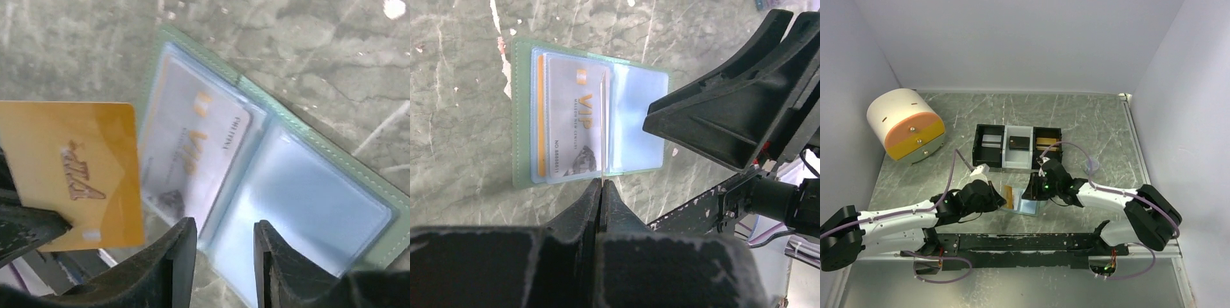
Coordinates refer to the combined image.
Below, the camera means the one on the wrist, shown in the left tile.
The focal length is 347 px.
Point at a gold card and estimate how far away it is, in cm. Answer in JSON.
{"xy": [68, 186], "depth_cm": 15.9}
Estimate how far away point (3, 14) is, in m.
0.296
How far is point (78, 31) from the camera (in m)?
0.235
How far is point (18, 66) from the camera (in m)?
0.304
